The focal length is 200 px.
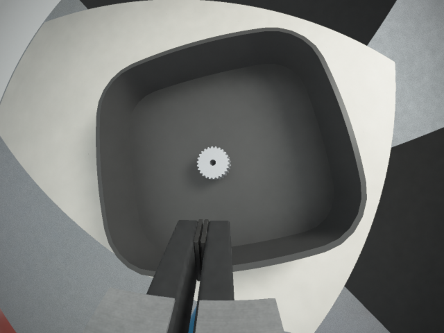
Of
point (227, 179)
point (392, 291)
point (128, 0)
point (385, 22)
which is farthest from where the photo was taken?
point (385, 22)

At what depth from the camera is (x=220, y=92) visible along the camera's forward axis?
0.909ft

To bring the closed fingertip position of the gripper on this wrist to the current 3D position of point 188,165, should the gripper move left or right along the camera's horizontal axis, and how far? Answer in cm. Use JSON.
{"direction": "left", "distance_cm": 3.7}

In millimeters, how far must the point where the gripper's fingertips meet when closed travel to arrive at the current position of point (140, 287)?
1377

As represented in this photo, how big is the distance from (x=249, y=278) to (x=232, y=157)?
0.555 feet

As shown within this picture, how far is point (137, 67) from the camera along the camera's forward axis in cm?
22.6

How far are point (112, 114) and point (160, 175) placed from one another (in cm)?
11.3

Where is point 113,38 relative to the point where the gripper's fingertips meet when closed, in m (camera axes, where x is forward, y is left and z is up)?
(0.241, 0.237, 0.327)

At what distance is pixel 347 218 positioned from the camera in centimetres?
18.0

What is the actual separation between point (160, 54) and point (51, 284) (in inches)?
91.39

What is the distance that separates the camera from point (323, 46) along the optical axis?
0.267 metres

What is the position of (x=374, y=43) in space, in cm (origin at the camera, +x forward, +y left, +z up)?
(106.5, -124.3, 100.0)

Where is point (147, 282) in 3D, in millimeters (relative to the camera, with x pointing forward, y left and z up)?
(1090, 490, -763)

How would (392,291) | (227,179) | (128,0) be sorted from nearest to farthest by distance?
1. (227,179)
2. (392,291)
3. (128,0)

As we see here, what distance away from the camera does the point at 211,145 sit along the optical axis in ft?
0.882

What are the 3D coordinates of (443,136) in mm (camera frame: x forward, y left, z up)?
(283, -586, 80)

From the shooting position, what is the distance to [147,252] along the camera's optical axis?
234 mm

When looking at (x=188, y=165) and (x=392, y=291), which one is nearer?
(x=188, y=165)

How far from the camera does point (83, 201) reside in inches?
11.57

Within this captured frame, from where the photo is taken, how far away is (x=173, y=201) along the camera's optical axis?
26.7cm

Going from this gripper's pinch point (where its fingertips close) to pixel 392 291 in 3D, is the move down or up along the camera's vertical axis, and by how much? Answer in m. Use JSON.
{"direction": "down", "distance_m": 0.280}

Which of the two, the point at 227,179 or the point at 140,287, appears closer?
the point at 227,179

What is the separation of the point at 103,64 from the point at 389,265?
0.866 meters

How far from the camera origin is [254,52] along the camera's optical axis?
24.3 cm

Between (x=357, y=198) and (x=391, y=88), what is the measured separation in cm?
24.0

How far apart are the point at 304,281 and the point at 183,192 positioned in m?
0.212
